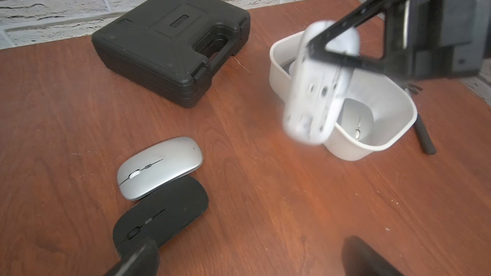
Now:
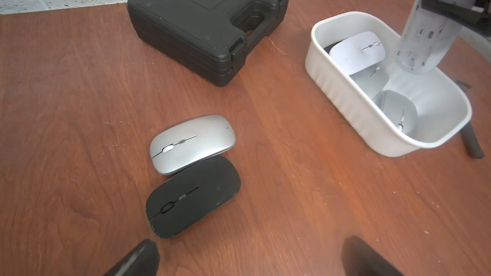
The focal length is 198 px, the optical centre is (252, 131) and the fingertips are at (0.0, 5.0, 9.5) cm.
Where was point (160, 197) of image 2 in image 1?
[127, 223]
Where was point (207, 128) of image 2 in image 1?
[174, 150]
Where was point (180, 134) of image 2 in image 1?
[147, 159]
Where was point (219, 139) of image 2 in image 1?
[186, 160]
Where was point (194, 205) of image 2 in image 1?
[161, 227]
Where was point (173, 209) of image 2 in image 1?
[139, 234]
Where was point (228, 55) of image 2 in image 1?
[191, 79]
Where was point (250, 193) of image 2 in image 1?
[218, 209]
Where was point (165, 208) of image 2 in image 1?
[132, 234]
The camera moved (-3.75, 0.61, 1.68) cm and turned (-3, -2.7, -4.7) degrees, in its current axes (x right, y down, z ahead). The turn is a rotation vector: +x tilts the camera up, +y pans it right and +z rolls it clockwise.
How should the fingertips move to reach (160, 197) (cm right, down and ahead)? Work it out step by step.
Same point in image 1: (127, 223)
Lens distortion: small
Without the rotation = (127, 223) rotated by (3, 2.7, 4.7) degrees = (136, 199)
Shift in x = 136 − 160 = -24 px
Pixels from centre = 136 − 252 = -116 px
Depth = (focal length × move right − pixels from centre × move ahead) / shift = (198 × (-3.75) − (-116) × 1.68) / (-24) = (-742.5 − (-194.88)) / (-24) = -547.62 / (-24) = 22.8 cm
Right of the camera ≈ -10.6 cm
Down from the camera ≈ 7.1 cm
From the fingertips = (right, down, depth) − fingertips = (-10.6, 7.1, 22.8) − (0.0, 5.0, 9.5) = (-10.6, 2.1, 13.3) cm
Would the fingertips close on that exact spot? no
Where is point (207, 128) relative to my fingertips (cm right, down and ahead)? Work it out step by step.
Same point in image 1: (174, 150)
Lens distortion: small
Without the rotation = (174, 150) rotated by (3, 2.7, 4.7) degrees = (184, 133)
Shift in x = 184 − 207 = -23 px
Pixels from centre = 184 − 252 = -68 px
Depth = (focal length × move right − pixels from centre × move ahead) / shift = (198 × (-3.75) − (-68) × 1.68) / (-23) = (-742.5 − (-114.24)) / (-23) = -628.26 / (-23) = 27.3 cm
Right of the camera = (x − centre x) × depth / focal length = (207 − 252) × 27.3 / 198 = -6.2 cm
Down from the camera = (y − centre y) × depth / focal length = (128 − 131) × 27.3 / 198 = -0.4 cm
From the fingertips = (right, down, depth) − fingertips = (-6.2, -0.4, 27.3) − (0.0, 5.0, 9.5) = (-6.2, -5.4, 17.8) cm
Would the fingertips close on that exact spot? no
